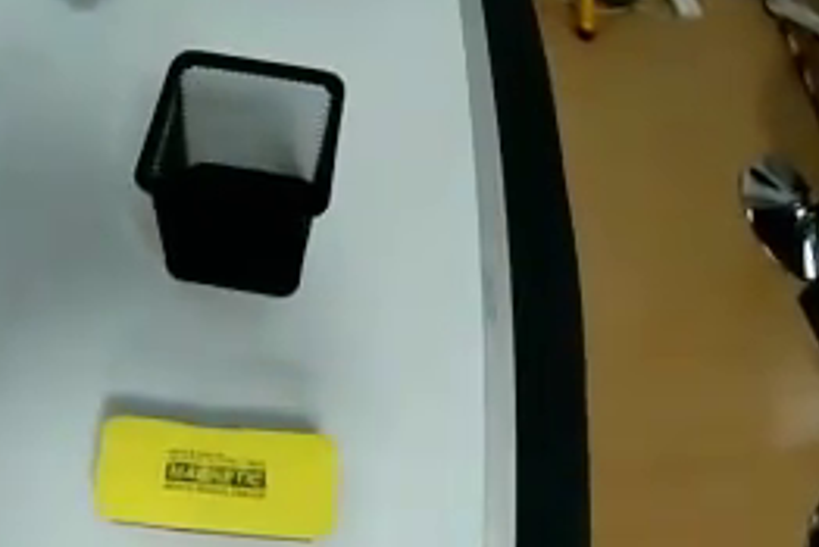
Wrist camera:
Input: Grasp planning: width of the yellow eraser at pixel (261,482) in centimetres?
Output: Looks like 4.6 centimetres.
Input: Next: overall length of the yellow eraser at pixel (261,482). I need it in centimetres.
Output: Approximately 10.7 centimetres.
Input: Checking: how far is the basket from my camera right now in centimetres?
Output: Around 35.5 centimetres.
